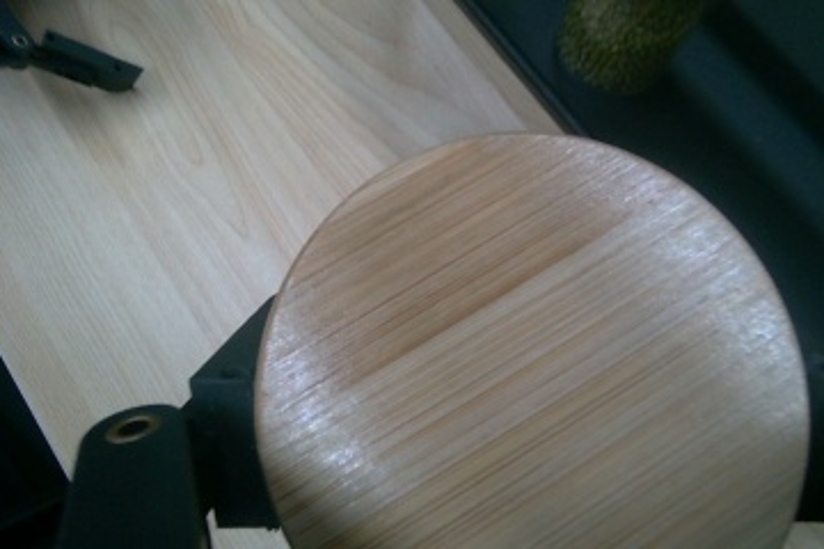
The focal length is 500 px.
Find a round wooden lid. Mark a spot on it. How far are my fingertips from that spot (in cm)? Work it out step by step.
Where the fingertips would meet: at (496, 303), depth: about 11.2 cm
Round wooden lid: at (534, 353), depth: about 6.8 cm
Forward = object depth - fingertip depth = 6.8 - 11.2 = -4.4 cm
Right of the fingertips: about 0.2 cm
Down from the fingertips: about 0.4 cm
Straight-line distance = sqrt(forward^2 + right^2 + down^2) = sqrt((-4.4)^2 + 0.2^2 + 0.4^2) = 4.4 cm
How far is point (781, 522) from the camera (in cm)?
6.7
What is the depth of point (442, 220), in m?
0.070
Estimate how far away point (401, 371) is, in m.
0.067
